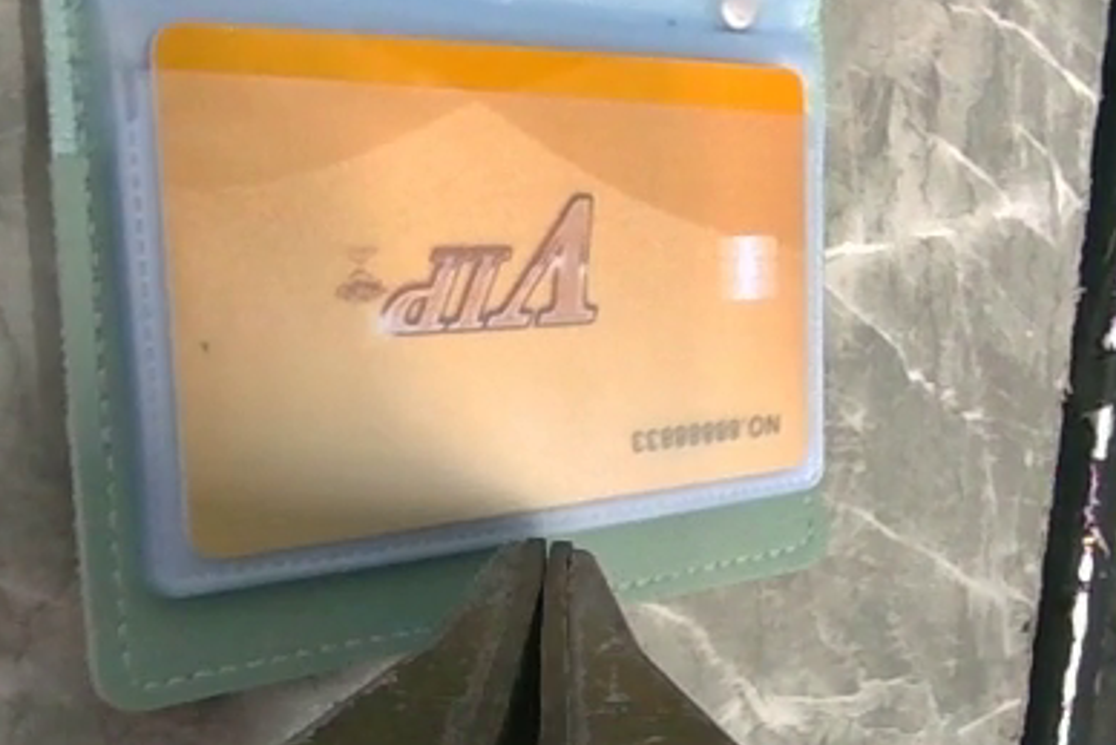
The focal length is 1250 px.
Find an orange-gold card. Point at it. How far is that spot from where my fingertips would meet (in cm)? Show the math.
Where the fingertips would meet: at (546, 573), depth ≈ 14.9 cm
Orange-gold card: at (487, 225), depth ≈ 14.6 cm
Forward = object depth - fingertip depth = 14.6 - 14.9 = -0.3 cm
Right of the fingertips ≈ -0.7 cm
Down from the fingertips ≈ -4.1 cm
Total distance = sqrt(forward^2 + right^2 + down^2) = sqrt((-0.3)^2 + (-0.7)^2 + (-4.1)^2) = 4.2 cm
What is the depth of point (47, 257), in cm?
12.8
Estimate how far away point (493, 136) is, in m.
0.14
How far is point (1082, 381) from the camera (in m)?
0.23
